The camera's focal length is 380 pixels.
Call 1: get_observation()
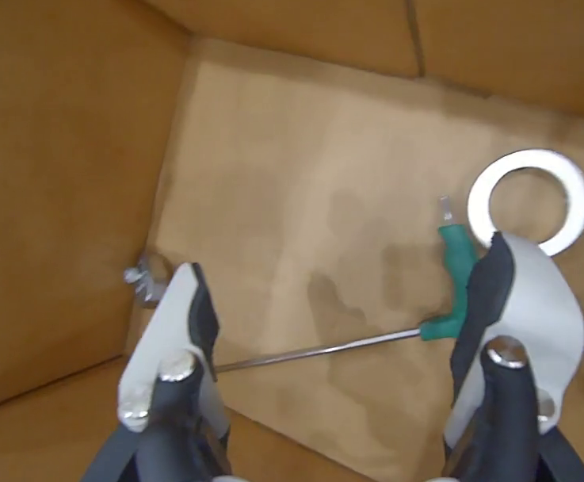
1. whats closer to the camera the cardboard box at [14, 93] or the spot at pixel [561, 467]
spot at pixel [561, 467]
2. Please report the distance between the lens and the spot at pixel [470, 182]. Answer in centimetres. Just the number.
18
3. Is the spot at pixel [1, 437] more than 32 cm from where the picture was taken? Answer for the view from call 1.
nope
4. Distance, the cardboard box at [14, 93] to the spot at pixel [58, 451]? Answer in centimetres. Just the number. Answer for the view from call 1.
16
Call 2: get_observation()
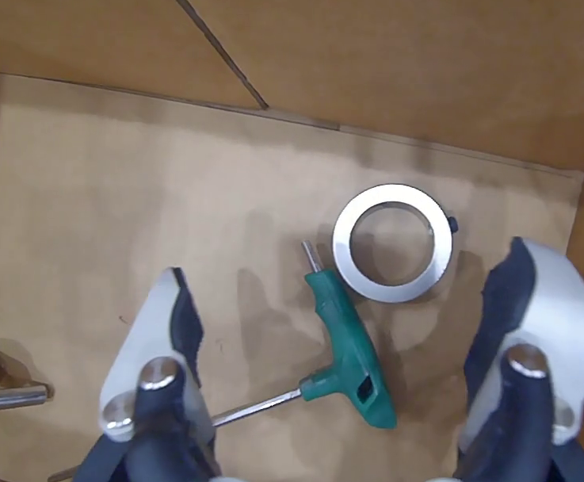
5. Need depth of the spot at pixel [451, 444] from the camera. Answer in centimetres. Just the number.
17
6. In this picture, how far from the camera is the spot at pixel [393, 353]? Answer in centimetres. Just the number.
17
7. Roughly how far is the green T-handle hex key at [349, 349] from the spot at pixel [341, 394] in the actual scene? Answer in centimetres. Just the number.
3
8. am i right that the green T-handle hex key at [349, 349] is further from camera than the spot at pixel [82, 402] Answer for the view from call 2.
nope
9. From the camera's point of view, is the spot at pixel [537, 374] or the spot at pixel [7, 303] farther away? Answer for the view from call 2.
spot at pixel [7, 303]
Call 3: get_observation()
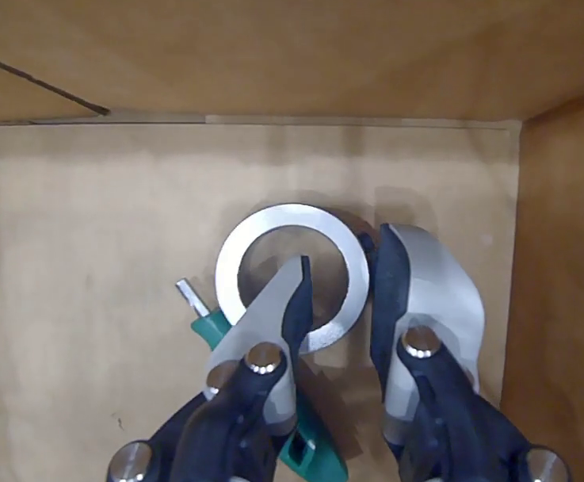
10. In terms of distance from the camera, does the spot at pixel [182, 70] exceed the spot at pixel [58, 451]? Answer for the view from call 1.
yep
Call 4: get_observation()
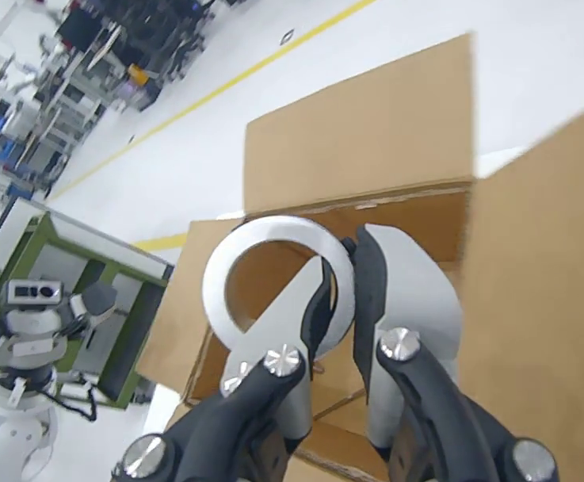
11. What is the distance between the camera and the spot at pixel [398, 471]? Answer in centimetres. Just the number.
8
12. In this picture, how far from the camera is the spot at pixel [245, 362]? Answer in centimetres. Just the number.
9
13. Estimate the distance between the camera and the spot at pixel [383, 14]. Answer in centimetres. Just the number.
199
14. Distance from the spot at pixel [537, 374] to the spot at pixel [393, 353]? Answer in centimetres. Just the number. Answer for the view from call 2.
11
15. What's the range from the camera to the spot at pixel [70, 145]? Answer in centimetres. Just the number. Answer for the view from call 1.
20
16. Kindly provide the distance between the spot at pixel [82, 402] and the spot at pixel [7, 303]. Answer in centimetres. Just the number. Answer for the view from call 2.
6
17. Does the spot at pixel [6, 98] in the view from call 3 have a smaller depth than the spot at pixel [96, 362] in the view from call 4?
yep
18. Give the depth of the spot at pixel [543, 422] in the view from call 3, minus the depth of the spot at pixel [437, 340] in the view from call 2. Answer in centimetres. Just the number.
-6
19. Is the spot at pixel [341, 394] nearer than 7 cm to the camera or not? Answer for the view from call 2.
nope
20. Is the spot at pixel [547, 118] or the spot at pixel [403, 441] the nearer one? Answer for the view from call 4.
spot at pixel [403, 441]
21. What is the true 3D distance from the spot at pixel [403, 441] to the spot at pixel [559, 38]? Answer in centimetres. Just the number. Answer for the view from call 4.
164
